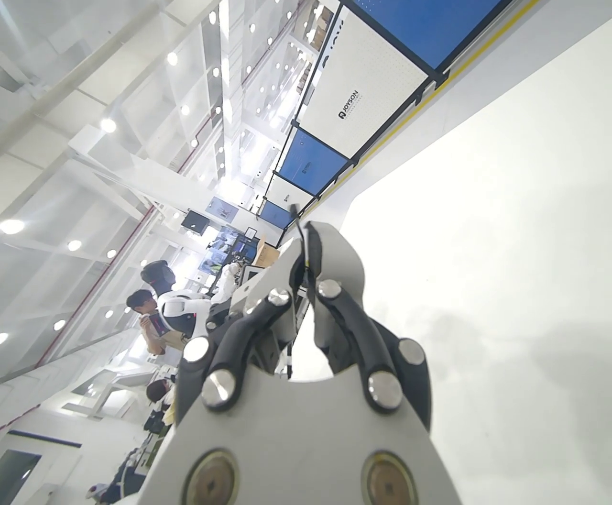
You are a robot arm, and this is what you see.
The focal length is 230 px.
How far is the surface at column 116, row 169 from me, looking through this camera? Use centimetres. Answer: Around 380.5 centimetres.
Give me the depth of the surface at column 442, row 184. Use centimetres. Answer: 36.4 centimetres from the camera.
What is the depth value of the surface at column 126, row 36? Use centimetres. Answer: About 325.4 centimetres from the camera.
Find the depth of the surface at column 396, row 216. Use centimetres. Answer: 44.8 centimetres, roughly.
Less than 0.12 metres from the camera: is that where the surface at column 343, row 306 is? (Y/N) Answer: Y
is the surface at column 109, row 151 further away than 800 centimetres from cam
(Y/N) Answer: N
